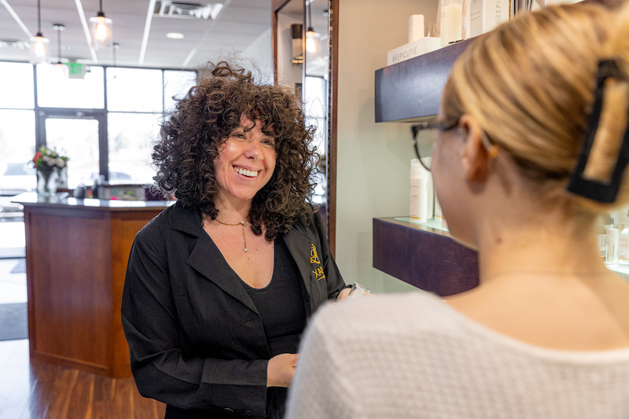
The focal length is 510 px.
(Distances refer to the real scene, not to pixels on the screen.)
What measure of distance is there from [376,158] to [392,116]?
470 mm

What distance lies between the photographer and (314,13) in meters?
2.75

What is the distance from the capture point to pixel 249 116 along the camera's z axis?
5.14ft

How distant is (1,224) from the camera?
9836 mm

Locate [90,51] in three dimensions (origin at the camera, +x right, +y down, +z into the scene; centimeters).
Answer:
(-371, -261, 843)

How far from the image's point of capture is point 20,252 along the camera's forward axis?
8008mm

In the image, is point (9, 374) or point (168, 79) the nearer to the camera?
point (168, 79)

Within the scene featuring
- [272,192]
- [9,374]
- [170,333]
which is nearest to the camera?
[170,333]

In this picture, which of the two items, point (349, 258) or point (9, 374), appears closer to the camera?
point (349, 258)

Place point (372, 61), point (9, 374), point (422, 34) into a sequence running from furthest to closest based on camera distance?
1. point (9, 374)
2. point (372, 61)
3. point (422, 34)

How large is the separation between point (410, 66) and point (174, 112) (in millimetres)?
931

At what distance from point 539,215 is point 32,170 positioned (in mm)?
10664

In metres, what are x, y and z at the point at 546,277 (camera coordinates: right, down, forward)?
(0.25, 0.07, 0.55)

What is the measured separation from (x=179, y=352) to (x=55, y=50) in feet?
27.3

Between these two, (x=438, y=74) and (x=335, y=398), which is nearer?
(x=335, y=398)

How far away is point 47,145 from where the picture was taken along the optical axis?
380 inches

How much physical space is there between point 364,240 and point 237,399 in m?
1.46

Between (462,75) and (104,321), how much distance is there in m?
3.71

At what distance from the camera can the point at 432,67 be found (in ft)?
6.01

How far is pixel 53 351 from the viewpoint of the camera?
3.94 meters

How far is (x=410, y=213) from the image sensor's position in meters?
2.16

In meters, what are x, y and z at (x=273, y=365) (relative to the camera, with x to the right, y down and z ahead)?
(-0.11, 0.41, 1.35)

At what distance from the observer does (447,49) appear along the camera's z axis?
1.72 meters
